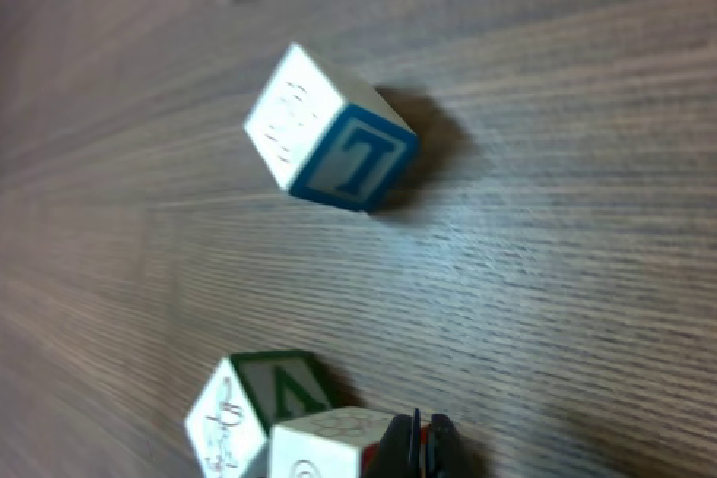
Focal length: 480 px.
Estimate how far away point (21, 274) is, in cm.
35.8
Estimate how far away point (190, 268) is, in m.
0.21
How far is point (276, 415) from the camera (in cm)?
12.6
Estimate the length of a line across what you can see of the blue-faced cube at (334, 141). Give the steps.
Actual size ≈ 4.3 cm
Opposite edges: (260, 96), (395, 178)
Apparent size = √((395 - 260)² + (178 - 96)²) = 158 px
